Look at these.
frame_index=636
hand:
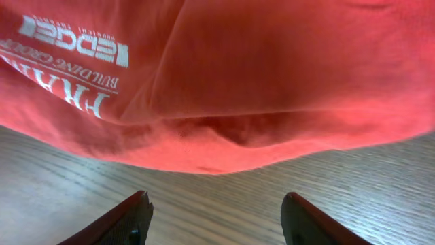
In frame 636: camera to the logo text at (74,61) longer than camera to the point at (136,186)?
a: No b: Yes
a: No
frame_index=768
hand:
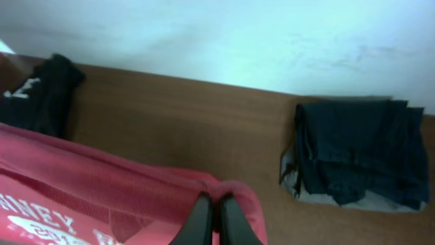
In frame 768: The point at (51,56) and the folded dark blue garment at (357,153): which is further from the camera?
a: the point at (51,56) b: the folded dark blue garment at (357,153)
a: the point at (51,56)
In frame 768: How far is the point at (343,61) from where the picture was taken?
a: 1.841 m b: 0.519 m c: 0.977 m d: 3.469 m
b: 0.519 m
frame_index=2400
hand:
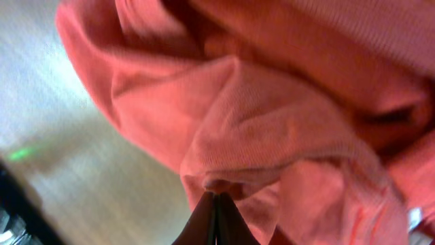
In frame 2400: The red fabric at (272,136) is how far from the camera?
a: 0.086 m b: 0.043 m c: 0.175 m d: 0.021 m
a: 0.086 m
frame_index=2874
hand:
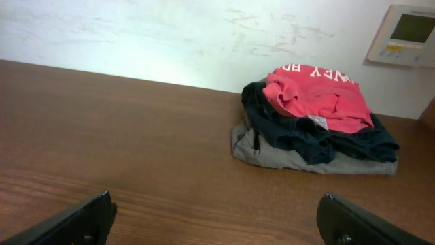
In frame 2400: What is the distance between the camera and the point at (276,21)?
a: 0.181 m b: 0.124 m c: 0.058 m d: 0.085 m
d: 0.085 m
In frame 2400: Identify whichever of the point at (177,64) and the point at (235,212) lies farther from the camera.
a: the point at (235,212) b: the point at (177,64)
b: the point at (177,64)
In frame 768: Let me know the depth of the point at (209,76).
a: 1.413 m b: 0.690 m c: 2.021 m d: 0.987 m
b: 0.690 m
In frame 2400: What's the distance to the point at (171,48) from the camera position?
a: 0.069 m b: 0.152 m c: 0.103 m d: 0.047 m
c: 0.103 m
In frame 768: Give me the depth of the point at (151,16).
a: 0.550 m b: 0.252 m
a: 0.550 m
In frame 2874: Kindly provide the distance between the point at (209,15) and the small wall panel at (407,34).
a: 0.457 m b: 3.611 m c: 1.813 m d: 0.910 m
a: 0.457 m
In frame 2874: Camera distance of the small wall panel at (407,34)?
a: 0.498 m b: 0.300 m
a: 0.498 m
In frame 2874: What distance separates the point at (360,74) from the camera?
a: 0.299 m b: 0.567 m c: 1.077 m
b: 0.567 m
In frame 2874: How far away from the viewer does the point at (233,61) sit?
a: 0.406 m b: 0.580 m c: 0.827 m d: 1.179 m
b: 0.580 m
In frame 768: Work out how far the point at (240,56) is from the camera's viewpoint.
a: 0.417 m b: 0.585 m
b: 0.585 m
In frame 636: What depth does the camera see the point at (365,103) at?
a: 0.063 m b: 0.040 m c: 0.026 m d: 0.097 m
d: 0.097 m
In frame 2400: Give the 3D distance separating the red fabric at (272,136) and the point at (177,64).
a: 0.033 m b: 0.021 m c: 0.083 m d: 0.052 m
d: 0.052 m
